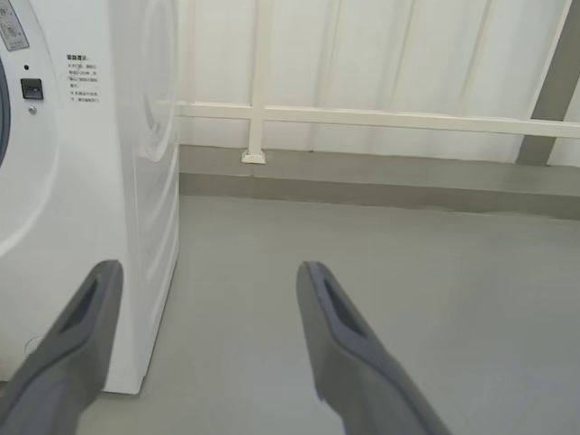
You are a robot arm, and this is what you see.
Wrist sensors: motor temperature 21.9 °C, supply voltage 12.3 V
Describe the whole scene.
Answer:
A white front-loading machine stands on the left of a smooth, bare floor, with part of its round door at the edge of the view. Behind the floor is a low ledge with a pale railing and light-coloured panels. Two grey gripper fingers reach in from the bottom.
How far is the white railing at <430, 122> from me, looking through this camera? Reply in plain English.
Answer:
The white railing at <430, 122> sits about 1.33m away.
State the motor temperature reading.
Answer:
21.9 °C
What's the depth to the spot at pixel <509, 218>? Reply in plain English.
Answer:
Estimated at 1.34m.
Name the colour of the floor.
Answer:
Grey
